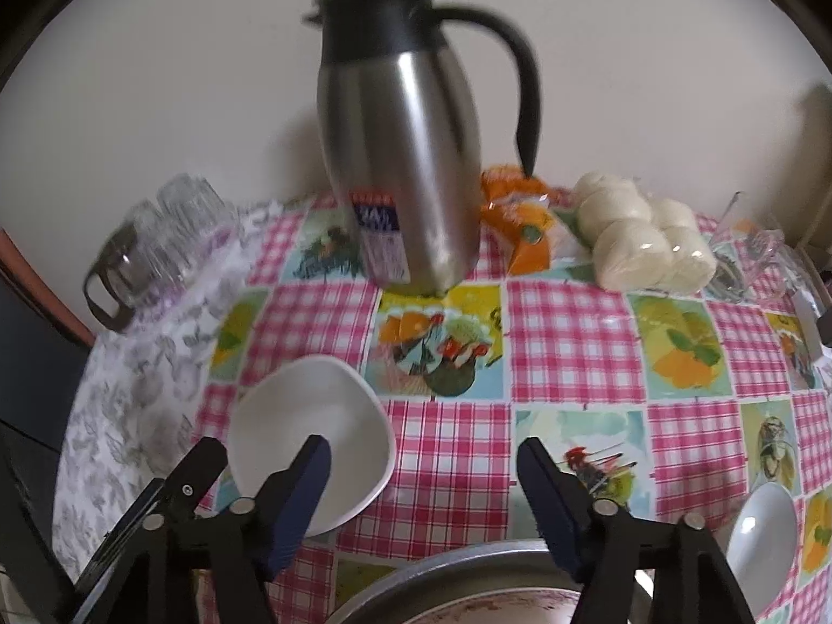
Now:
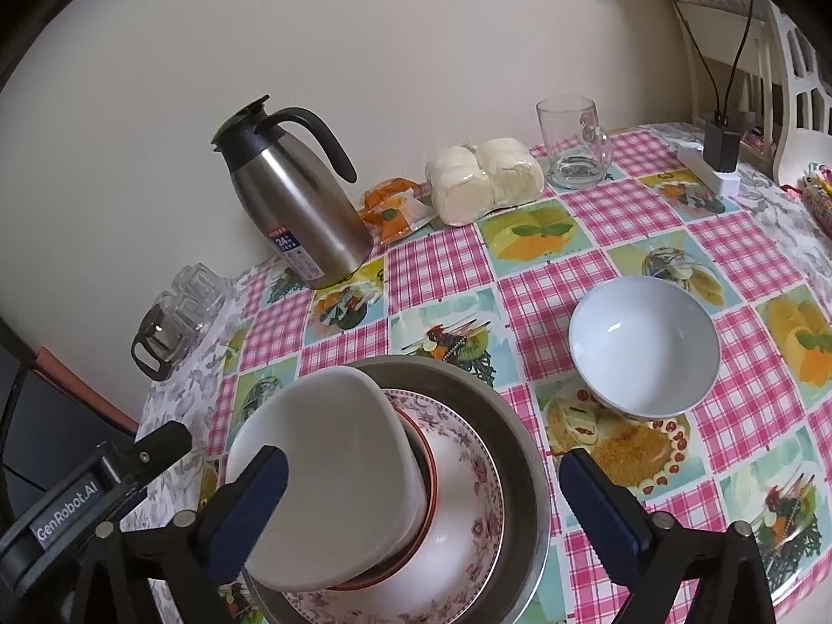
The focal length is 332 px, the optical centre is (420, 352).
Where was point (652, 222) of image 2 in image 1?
[773, 382]
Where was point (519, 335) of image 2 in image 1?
[661, 491]
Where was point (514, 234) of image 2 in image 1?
[669, 340]
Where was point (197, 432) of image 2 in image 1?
[165, 450]
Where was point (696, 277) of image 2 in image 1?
[785, 459]
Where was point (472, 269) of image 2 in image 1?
[624, 373]
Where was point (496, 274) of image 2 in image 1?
[648, 393]
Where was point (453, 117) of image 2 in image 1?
[616, 131]
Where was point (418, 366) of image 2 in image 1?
hidden
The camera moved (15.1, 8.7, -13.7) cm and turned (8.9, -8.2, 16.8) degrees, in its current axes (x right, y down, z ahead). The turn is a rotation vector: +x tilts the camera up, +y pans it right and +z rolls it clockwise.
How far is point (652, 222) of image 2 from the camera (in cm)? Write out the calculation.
Same point in image 1: (773, 382)
Lens distortion: too large to triangulate
Depth ~ 28.4 cm
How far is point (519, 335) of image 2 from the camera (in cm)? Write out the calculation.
Same point in image 1: (661, 491)
Lens distortion: too large to triangulate
Depth ~ 28.3 cm
